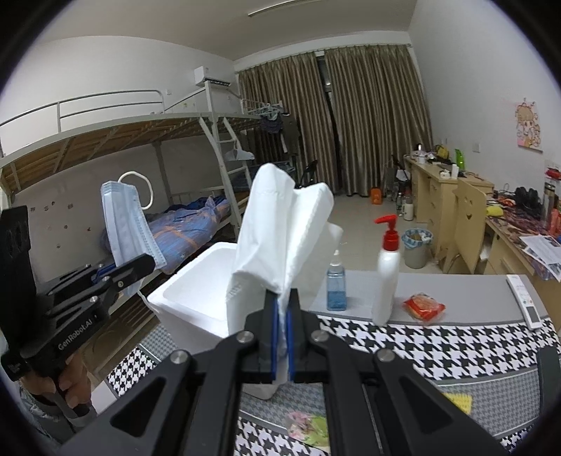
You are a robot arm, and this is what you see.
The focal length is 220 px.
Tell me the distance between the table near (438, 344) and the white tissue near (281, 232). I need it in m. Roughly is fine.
0.4 metres.
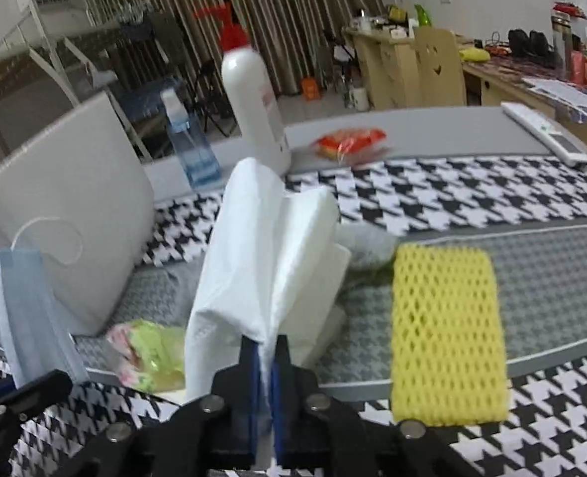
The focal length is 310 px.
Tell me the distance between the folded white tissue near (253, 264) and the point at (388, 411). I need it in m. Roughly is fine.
0.1 metres.
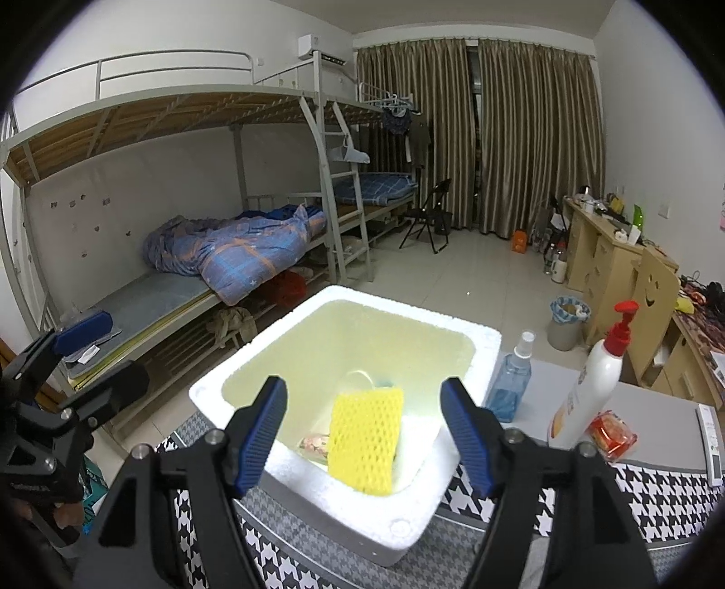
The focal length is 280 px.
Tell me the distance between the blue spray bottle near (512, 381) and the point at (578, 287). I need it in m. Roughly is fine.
2.4 metres.
